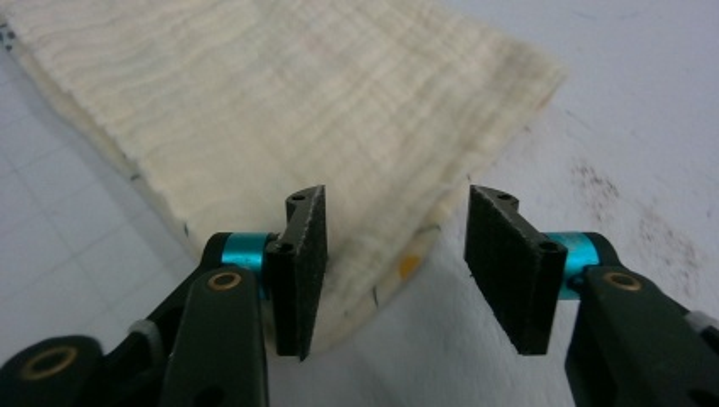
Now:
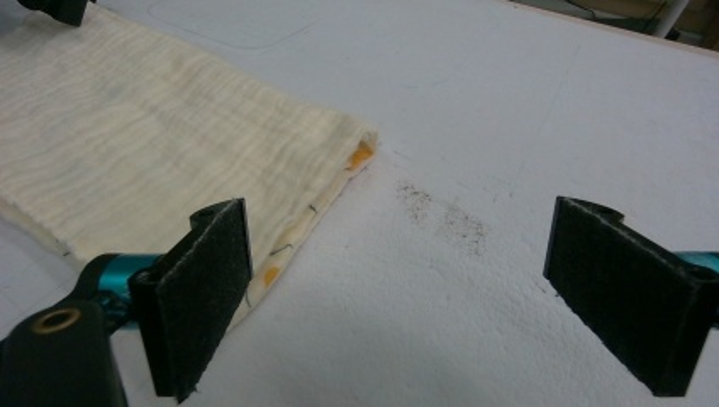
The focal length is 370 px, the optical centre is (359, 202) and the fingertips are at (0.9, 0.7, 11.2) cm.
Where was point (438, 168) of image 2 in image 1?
[628, 149]
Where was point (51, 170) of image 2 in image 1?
[118, 53]
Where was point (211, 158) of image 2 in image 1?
[327, 72]
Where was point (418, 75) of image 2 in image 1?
[601, 1]
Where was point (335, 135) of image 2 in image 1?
[507, 73]
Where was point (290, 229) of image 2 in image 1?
[442, 203]
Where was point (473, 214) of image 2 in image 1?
[680, 230]
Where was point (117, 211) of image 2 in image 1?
[203, 129]
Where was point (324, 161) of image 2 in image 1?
[498, 112]
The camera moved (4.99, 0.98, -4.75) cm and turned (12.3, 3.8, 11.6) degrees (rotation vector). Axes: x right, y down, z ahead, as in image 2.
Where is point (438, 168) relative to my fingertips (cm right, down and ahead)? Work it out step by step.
Match in image 1: (628, 149)
Lens distortion: small
Without the rotation = (628, 149) rotated by (-12.3, -3.8, -11.6) degrees = (580, 182)
Shift in x = 580 - 438 = 142 px
Pixels from centre = 580 - 359 = 221 px
Depth = (focal length * move right - pixels from centre * move ahead) / shift = (370 * 4.99 - 221 * (-4.75)) / 142 = (1846.3 - (-1049.75)) / 142 = 2896.05 / 142 = 20.4 cm
Right of the camera = (x - centre x) * depth / focal length = (438 - 359) * 20.4 / 370 = 4.4 cm
Down from the camera = (y - centre y) * depth / focal length = (168 - 202) * 20.4 / 370 = -1.9 cm
From the fingertips = (right, down, depth) - fingertips = (4.4, -1.9, 20.4) - (0.9, 0.7, 11.2) = (3.5, -2.6, 9.2) cm
Would closing now pinch that exact spot? no
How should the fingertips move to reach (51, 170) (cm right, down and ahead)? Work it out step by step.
Match in image 1: (118, 53)
Lens distortion: small
Without the rotation = (118, 53) rotated by (-12.3, -3.8, -11.6) degrees = (77, 186)
Shift in x = 77 - 51 = 26 px
Pixels from centre = 77 - 359 = -282 px
Depth = (focal length * move right - pixels from centre * move ahead) / shift = (370 * 4.99 - (-282) * (-4.75)) / 26 = (1846.3 - 1339.5) / 26 = 506.8 / 26 = 19.5 cm
Right of the camera: about -16.4 cm
Down from the camera: about -1.7 cm
From the fingertips = (right, down, depth) - fingertips = (-16.4, -1.7, 19.5) - (0.9, 0.7, 11.2) = (-17.3, -2.4, 8.3) cm
Would closing now pinch that exact spot? no
